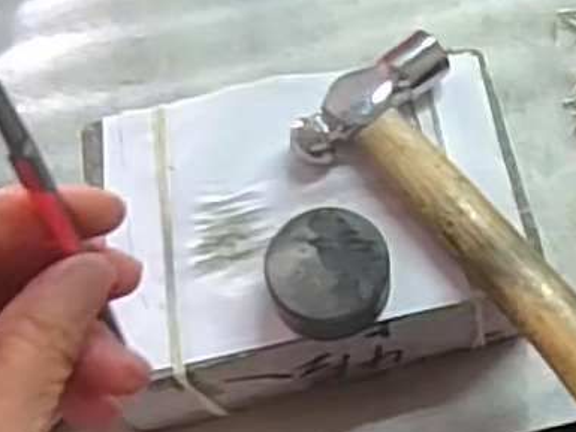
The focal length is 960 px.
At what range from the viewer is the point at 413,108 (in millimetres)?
342

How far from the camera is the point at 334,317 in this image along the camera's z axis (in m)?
0.295

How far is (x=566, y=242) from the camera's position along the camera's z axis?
37.6 cm

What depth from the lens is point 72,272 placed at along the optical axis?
26.0 cm

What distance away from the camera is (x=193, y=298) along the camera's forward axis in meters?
0.324

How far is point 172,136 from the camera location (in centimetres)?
34.7

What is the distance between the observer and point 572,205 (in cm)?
38.2

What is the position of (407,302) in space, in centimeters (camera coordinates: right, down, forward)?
(4.0, 2.8, 31.4)

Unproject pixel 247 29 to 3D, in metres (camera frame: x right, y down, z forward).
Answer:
(-0.016, -0.084, 0.438)

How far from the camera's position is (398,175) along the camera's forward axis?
0.316 meters

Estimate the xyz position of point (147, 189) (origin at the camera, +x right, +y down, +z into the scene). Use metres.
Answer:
(-0.045, -0.010, 0.341)

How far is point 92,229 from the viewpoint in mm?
270
